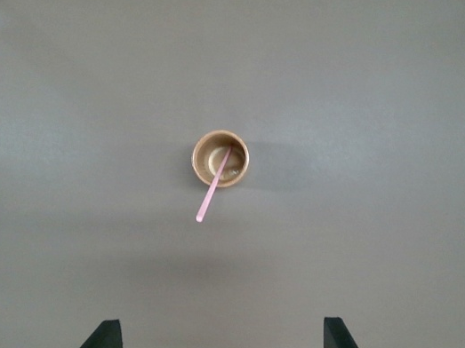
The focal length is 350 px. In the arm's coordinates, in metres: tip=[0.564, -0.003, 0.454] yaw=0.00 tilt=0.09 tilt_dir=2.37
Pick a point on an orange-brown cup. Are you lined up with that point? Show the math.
Orange-brown cup: at (236, 162)
Where the gripper would land: (254, 219)
Offset right in the picture ~ -0.027 m
Offset up in the picture ~ 0.102 m
Picture right, in the arm's axes = (cos(yaw), sin(yaw)) = (cos(0.00), sin(0.00)) = (1.000, 0.000)
Picture up, in the arm's axes = (-sin(yaw), cos(yaw)) = (0.000, 1.000)
Move = offset right * picture right + offset up * picture up = -0.027 * (1.000, 0.000) + 0.102 * (0.000, 1.000) = (-0.027, 0.102) m
Goal = tip + move = (0.564, -0.003) + (-0.027, 0.102) = (0.537, 0.099) m
Length of the move = sqrt((-0.027)**2 + 0.102**2) = 0.106 m
Lined up (within 0.02 m)? 0.106 >= 0.02, so no
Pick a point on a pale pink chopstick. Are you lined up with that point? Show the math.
Pale pink chopstick: at (220, 169)
Where the gripper would land: (254, 219)
Offset right in the picture ~ -0.045 m
Offset up in the picture ~ 0.087 m
Picture right, in the arm's axes = (cos(yaw), sin(yaw)) = (cos(0.00), sin(0.00)) = (1.000, 0.000)
Picture up, in the arm's axes = (-sin(yaw), cos(yaw)) = (0.000, 1.000)
Move = offset right * picture right + offset up * picture up = -0.045 * (1.000, 0.000) + 0.087 * (0.000, 1.000) = (-0.045, 0.087) m
Goal = tip + move = (0.564, -0.003) + (-0.045, 0.087) = (0.519, 0.084) m
Length of the move = sqrt((-0.045)**2 + 0.087**2) = 0.098 m
Lined up (within 0.02 m)? 0.098 >= 0.02, so no
